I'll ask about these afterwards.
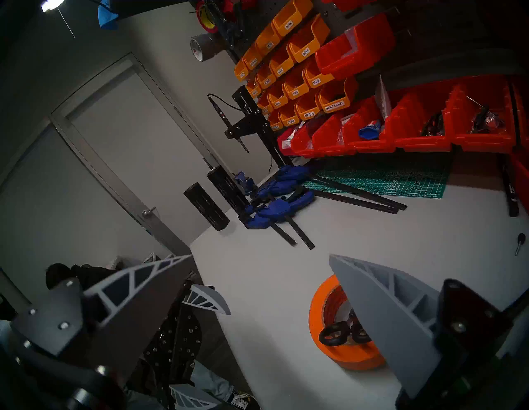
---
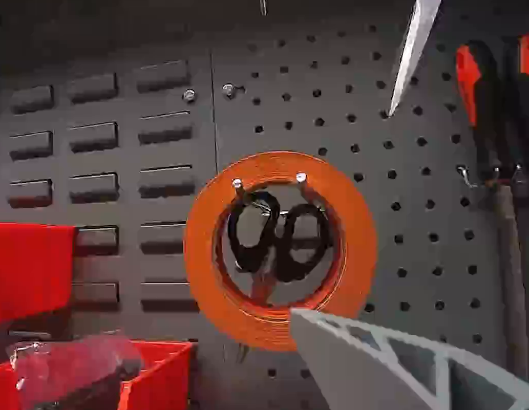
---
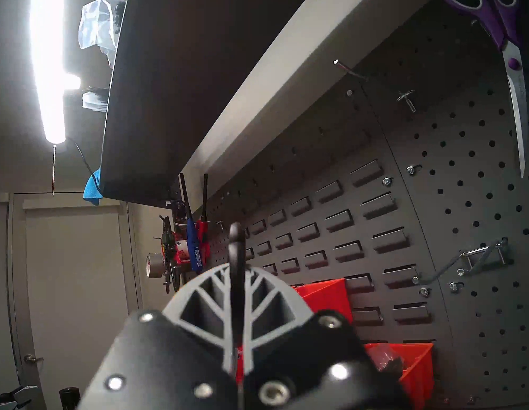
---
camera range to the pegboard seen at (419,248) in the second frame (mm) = 407
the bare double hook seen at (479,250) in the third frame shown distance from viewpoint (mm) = 266
